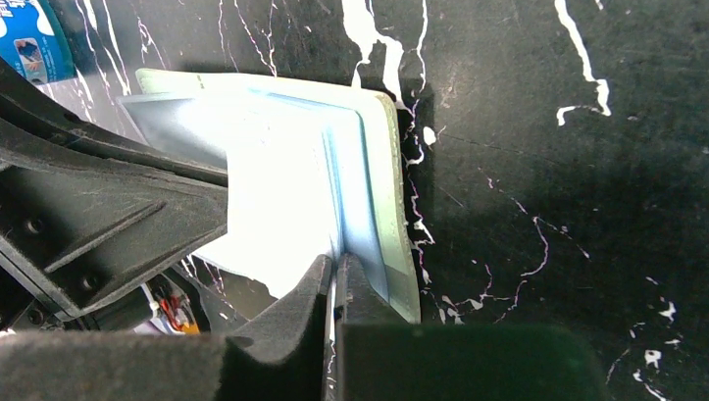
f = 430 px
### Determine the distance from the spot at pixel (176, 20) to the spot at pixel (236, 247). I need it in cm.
~10.2 cm

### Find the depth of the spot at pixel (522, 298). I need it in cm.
~11.2 cm

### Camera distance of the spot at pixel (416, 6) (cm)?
~10.2 cm

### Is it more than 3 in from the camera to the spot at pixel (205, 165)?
Yes

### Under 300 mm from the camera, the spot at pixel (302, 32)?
Yes

